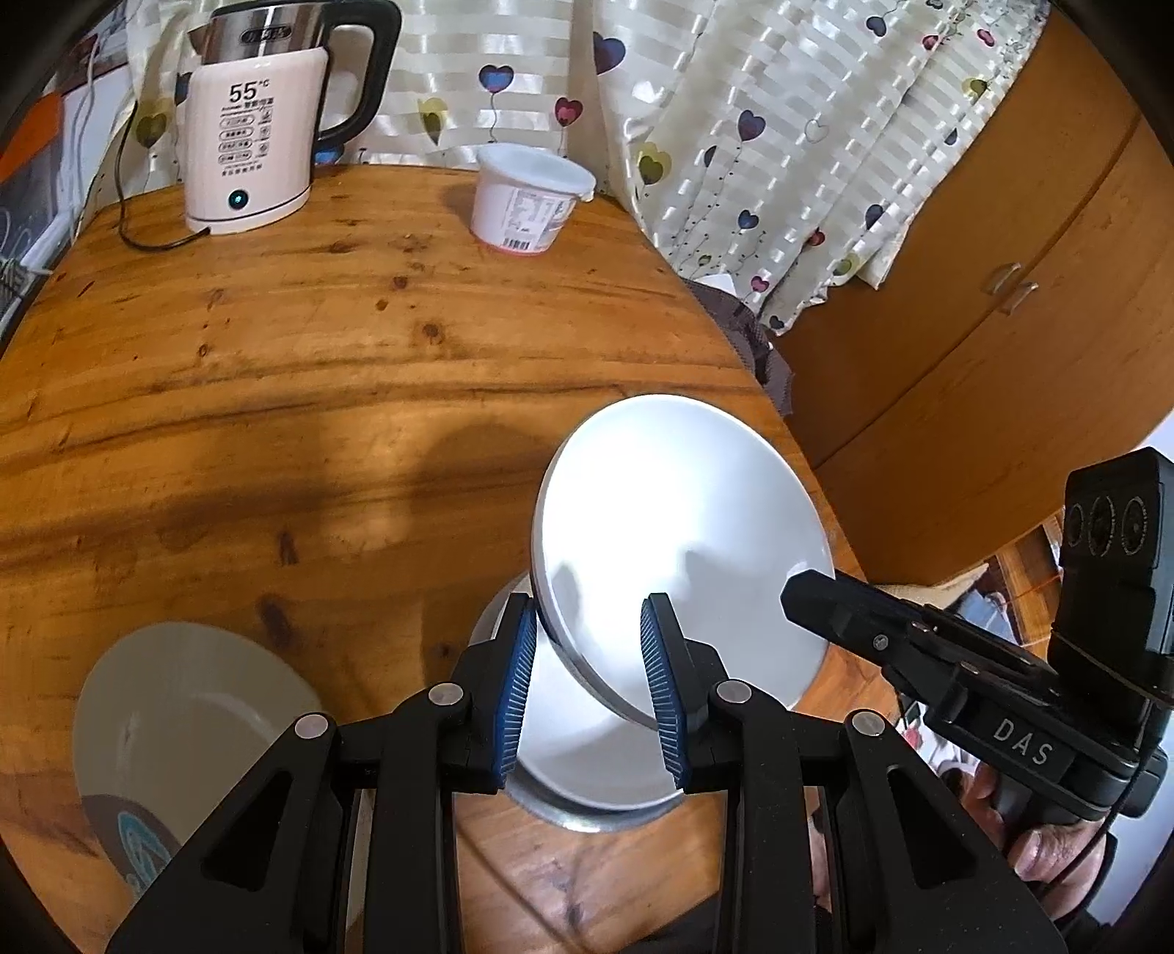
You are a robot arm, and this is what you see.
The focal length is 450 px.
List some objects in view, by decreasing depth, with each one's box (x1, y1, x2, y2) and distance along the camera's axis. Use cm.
1. white plastic tub: [472, 143, 596, 255], 33.6 cm
2. white plate: [532, 395, 834, 720], 16.5 cm

